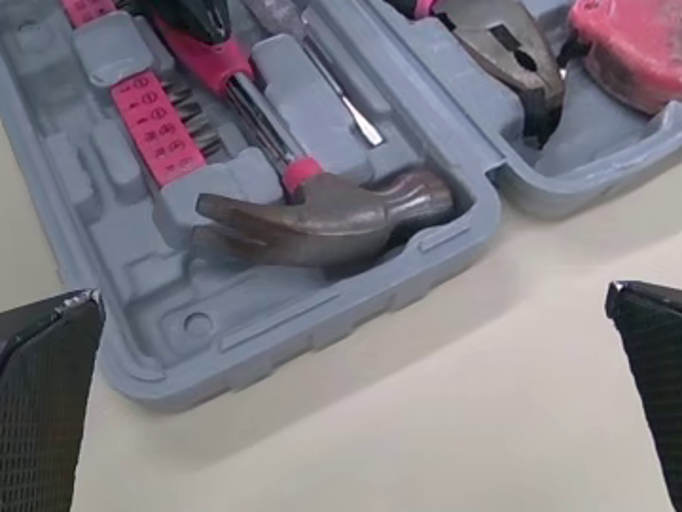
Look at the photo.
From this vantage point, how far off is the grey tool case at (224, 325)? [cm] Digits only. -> 21
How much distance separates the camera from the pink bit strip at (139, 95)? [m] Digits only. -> 0.24
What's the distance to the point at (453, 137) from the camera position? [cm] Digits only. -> 23
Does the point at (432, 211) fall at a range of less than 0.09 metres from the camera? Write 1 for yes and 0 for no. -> 0
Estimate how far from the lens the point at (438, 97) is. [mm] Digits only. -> 242
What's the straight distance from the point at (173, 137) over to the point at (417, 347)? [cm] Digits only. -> 10
